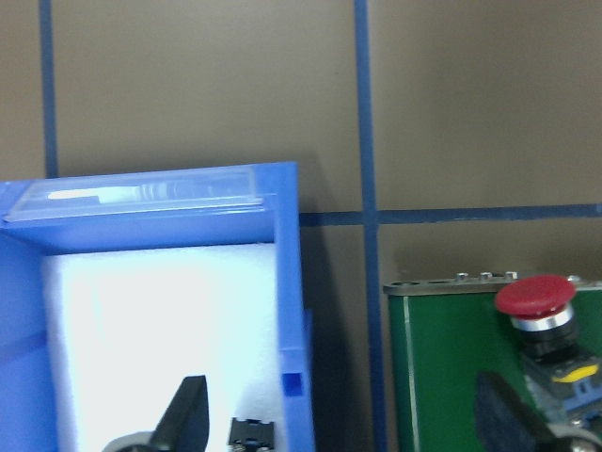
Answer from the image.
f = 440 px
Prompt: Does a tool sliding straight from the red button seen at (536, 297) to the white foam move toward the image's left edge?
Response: Yes.

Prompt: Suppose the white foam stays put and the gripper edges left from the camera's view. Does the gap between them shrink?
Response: Yes.

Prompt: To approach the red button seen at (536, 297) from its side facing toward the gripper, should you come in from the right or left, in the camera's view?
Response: Left.

